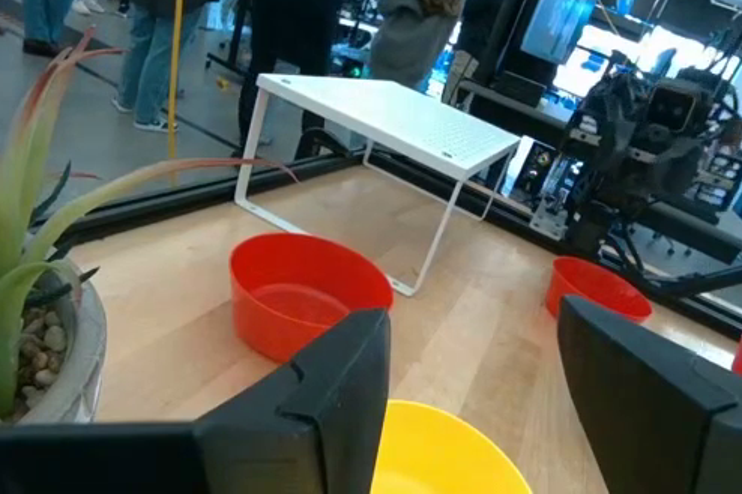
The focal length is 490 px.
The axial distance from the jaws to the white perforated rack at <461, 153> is 35.3 cm.
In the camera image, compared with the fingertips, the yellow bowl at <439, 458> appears lower.
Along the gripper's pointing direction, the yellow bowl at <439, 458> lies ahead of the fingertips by 11.0 cm.
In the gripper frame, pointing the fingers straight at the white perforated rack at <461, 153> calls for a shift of 2.3 cm right and 3.4 cm down.
